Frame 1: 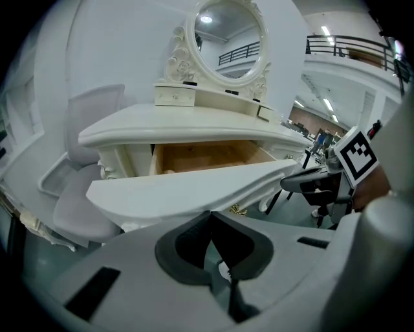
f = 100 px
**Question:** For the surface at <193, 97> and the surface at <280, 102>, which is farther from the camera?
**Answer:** The surface at <280, 102>

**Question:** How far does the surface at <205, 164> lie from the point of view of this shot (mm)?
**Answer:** 307 mm

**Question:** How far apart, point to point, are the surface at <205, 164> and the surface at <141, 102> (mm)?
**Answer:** 501 mm

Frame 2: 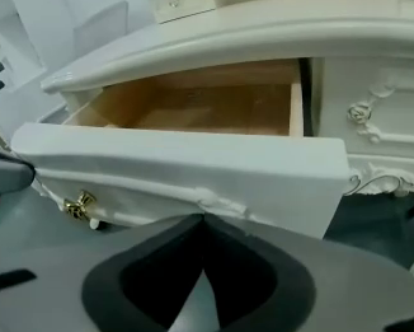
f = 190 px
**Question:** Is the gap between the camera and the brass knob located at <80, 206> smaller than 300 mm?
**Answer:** Yes

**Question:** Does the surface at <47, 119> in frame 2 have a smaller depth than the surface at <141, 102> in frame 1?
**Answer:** No

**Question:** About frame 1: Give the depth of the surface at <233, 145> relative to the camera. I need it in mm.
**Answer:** 417 mm

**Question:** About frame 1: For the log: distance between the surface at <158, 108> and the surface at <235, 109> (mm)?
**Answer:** 459 mm

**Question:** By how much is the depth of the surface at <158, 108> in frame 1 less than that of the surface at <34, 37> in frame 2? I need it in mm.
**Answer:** 272 mm

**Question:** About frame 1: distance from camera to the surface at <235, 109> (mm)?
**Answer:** 559 mm

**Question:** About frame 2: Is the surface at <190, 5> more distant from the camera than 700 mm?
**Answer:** No

